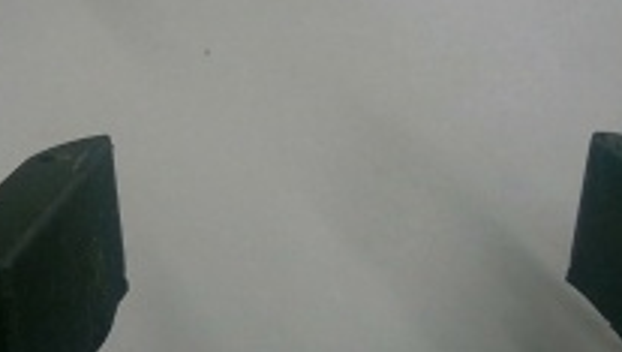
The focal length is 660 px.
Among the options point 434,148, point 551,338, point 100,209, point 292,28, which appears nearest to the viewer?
point 100,209

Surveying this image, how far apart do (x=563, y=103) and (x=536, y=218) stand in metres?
0.027

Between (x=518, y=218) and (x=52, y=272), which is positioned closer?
(x=52, y=272)

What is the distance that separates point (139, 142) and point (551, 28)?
109 mm

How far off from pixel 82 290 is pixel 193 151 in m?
0.087

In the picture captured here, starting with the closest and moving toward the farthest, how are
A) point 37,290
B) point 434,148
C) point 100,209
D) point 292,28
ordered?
point 37,290 < point 100,209 < point 434,148 < point 292,28

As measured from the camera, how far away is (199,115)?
175 mm

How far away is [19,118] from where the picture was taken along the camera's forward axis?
0.645 ft

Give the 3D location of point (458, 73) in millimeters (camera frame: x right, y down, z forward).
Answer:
(35, -24, 155)

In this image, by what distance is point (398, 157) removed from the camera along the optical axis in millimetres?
151

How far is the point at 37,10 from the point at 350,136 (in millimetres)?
123

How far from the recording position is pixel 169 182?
169mm

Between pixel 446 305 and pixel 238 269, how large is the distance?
0.160 feet

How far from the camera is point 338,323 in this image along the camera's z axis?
0.461 ft

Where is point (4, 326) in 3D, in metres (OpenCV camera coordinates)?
(-0.032, 0.016, 0.068)

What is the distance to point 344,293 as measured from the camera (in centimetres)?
14.3

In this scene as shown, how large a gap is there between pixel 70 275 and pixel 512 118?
4.01 inches

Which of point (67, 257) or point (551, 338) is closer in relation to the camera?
point (67, 257)

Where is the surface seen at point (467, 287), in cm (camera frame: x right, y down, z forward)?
(3.2, 2.3, 13.4)

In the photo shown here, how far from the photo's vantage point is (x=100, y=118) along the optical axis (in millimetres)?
186

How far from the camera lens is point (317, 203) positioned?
153mm

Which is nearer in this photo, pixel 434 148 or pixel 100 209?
pixel 100 209

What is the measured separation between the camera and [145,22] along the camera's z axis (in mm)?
195
